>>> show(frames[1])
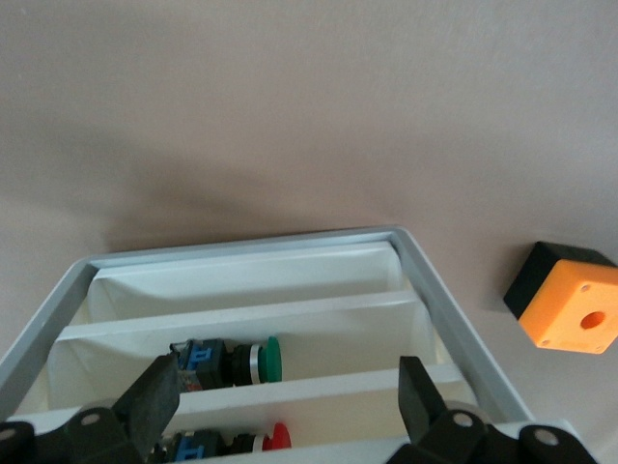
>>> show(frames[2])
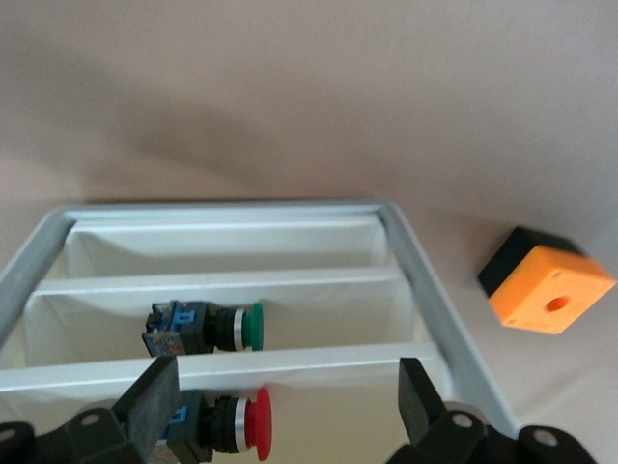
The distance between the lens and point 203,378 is 0.20 meters.
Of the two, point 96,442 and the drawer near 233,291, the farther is the drawer near 233,291.
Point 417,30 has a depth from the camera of 0.25 meters.
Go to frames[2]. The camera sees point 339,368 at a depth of 0.21 meters.
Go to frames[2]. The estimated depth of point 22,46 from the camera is 0.24 meters.
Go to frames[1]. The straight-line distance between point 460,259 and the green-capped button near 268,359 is 0.21 meters.
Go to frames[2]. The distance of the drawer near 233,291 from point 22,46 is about 0.21 meters.
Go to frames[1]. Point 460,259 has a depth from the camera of 0.36 meters.
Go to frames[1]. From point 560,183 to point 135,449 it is 0.37 meters.
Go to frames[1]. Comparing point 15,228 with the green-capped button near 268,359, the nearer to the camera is the green-capped button near 268,359.
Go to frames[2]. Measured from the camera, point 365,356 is 0.21 meters away.
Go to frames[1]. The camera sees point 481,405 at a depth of 0.19 meters.
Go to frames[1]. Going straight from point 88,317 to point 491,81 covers 0.35 meters.
